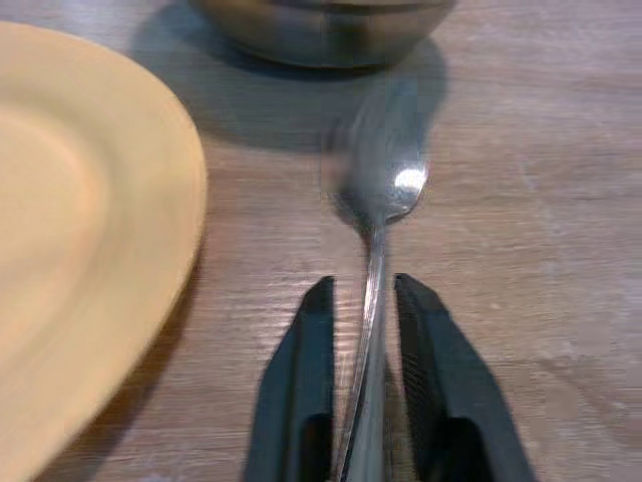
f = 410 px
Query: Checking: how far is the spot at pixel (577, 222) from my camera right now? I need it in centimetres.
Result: 15
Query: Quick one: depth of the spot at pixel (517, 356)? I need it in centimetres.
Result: 12
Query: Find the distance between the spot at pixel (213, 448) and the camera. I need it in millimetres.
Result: 94
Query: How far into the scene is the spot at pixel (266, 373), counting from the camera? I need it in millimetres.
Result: 73
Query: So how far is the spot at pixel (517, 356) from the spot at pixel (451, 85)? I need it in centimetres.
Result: 13
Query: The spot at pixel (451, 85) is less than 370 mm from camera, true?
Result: Yep
